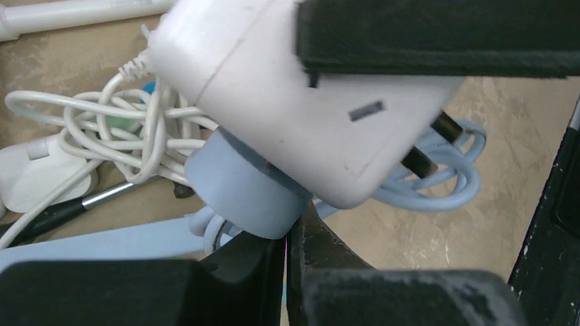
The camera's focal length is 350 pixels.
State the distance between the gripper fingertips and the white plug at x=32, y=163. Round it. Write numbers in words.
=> twenty-five centimetres
